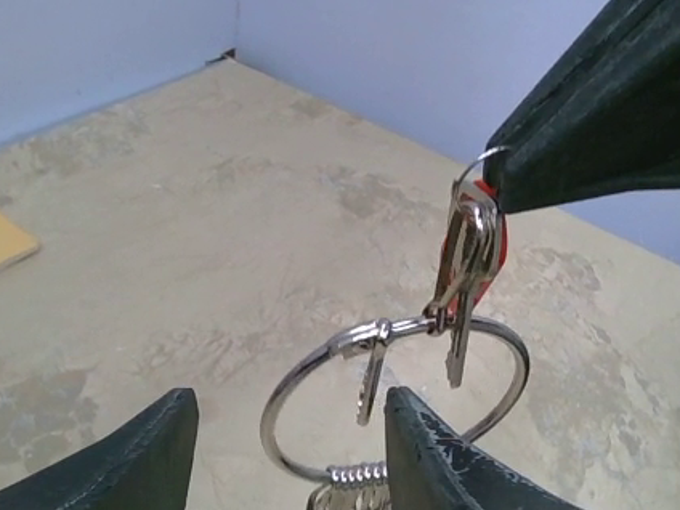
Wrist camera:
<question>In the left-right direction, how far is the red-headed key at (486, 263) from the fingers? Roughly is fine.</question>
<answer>From here, 4 centimeters right.</answer>
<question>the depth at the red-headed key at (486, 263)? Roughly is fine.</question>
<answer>Close to 14 centimeters.</answer>
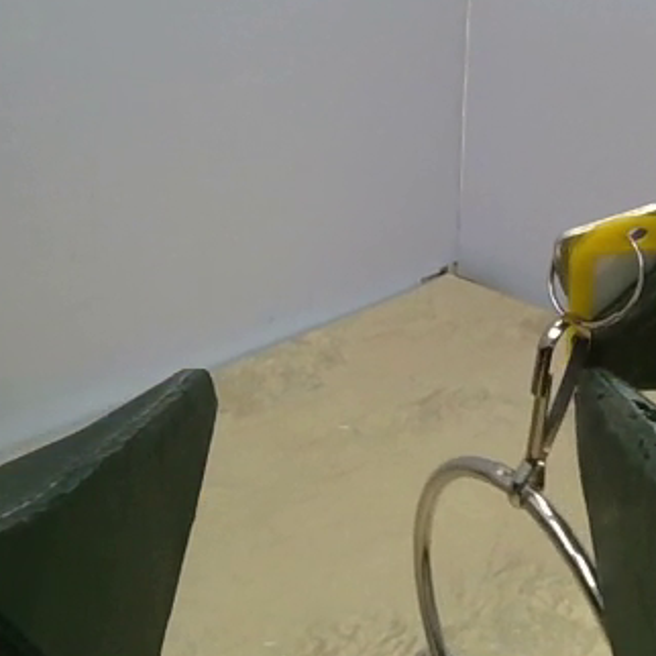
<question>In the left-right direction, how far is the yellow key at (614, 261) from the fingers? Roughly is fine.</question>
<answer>From here, 4 centimeters right.</answer>
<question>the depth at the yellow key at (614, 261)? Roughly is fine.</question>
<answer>Close to 14 centimeters.</answer>
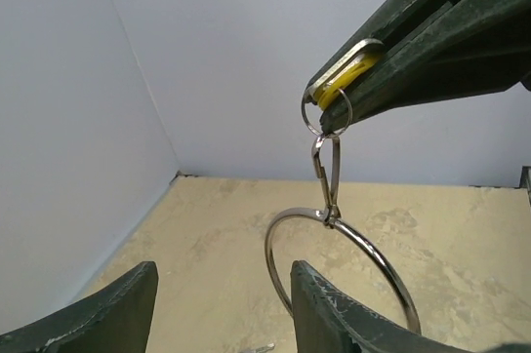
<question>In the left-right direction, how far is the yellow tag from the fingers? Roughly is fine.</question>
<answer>From here, 4 centimeters right.</answer>
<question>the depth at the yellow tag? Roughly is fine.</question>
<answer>Close to 11 centimeters.</answer>
